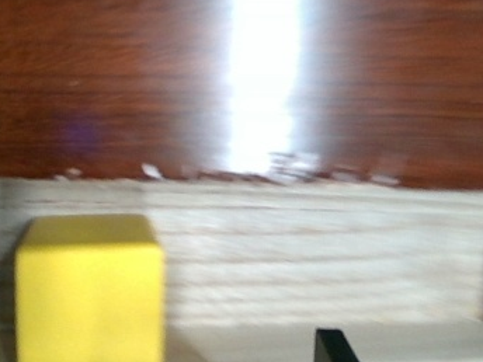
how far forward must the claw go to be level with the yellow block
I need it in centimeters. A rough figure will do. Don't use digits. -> Two centimetres.
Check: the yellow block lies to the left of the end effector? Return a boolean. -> True
